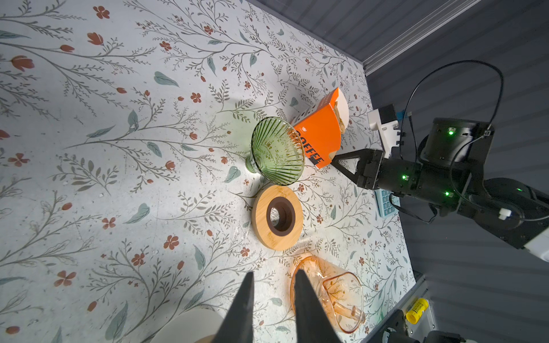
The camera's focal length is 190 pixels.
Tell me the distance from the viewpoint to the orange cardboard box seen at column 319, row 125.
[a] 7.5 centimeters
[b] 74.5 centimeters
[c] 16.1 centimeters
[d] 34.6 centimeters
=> d
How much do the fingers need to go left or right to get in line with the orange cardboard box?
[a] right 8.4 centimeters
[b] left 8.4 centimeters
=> a
